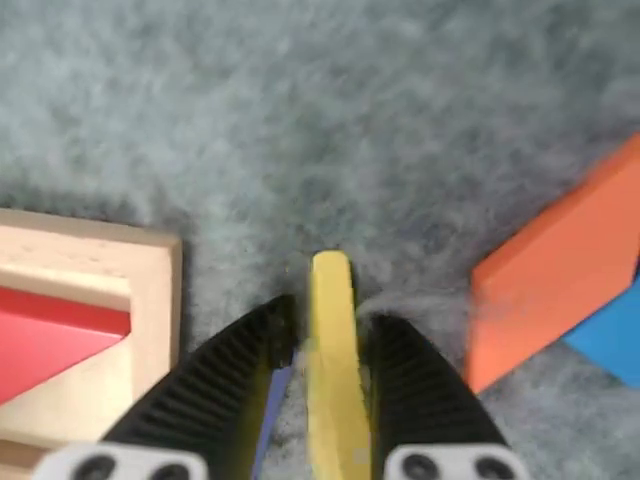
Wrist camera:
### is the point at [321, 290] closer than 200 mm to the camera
yes

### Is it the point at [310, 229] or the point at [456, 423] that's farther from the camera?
The point at [310, 229] is farther.

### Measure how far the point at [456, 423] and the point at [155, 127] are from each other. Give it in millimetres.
Roughly 87 mm in a straight line.

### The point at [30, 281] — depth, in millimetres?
Close to 117 mm.

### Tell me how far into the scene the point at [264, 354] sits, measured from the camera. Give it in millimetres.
Its depth is about 107 mm.

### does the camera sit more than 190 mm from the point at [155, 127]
no

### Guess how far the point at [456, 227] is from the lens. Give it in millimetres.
Somewhere near 109 mm.

